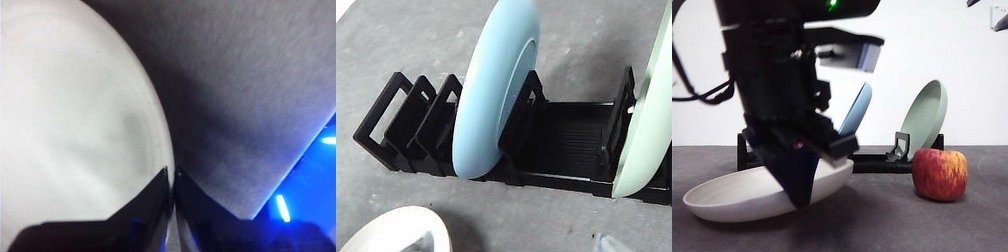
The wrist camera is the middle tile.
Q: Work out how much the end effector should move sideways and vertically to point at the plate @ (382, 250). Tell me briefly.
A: You'd go 6.3in left and 7.5in down.
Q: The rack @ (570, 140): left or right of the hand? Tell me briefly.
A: That's right.
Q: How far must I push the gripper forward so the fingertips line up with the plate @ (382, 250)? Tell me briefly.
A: Close to 11.5in.
